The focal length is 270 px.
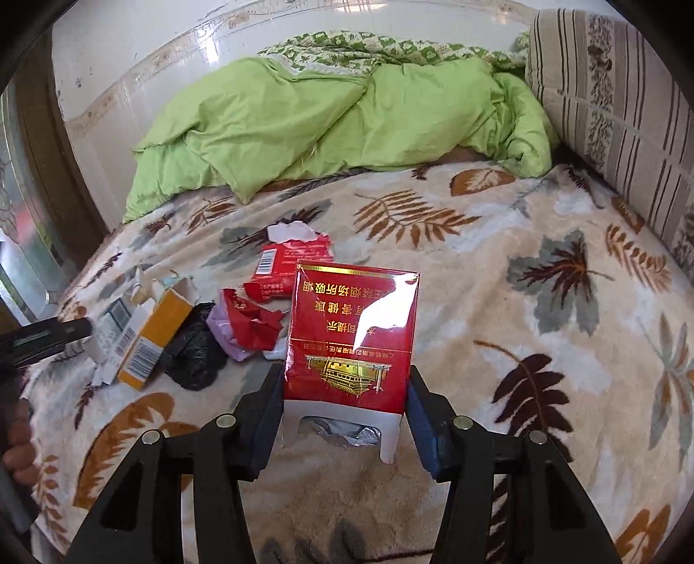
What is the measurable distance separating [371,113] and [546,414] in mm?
541

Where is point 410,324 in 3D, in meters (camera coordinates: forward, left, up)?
(0.103, -0.027, -0.010)

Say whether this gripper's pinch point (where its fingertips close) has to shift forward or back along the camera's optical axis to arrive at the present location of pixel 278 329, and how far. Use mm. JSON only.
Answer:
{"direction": "forward", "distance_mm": 42}

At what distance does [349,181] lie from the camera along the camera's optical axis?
0.42 m

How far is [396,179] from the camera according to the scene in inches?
15.99

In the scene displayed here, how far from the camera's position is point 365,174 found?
44.5 cm

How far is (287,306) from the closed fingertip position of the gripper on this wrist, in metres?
0.12

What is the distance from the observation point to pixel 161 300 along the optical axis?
16.1 centimetres

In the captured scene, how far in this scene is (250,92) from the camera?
387mm

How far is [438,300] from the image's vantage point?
20.3 cm

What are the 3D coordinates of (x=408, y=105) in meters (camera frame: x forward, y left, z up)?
(0.405, -0.128, 0.376)

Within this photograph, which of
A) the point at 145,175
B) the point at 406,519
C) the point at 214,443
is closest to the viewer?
the point at 214,443

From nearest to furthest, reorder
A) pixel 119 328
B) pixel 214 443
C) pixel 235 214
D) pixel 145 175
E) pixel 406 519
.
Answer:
pixel 214 443
pixel 406 519
pixel 119 328
pixel 235 214
pixel 145 175

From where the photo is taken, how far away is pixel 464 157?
458 millimetres

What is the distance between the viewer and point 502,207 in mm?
292

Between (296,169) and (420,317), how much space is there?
397mm

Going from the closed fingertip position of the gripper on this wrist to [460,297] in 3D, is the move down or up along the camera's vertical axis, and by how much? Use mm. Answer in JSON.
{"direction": "up", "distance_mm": 38}

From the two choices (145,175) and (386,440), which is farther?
(145,175)

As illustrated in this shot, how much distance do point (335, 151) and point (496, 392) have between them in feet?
1.59

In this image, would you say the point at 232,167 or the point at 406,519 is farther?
the point at 232,167

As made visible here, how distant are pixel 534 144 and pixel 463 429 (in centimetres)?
50.9

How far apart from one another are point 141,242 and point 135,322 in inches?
15.65

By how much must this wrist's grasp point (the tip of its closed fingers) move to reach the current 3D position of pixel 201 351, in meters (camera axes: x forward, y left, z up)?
(0.042, 0.102, -0.001)

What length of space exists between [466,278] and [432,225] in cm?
10.3

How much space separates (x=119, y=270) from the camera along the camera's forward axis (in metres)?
0.38

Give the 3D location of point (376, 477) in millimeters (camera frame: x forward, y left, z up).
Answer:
(117, -18, -94)

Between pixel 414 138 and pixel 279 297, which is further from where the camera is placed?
pixel 414 138
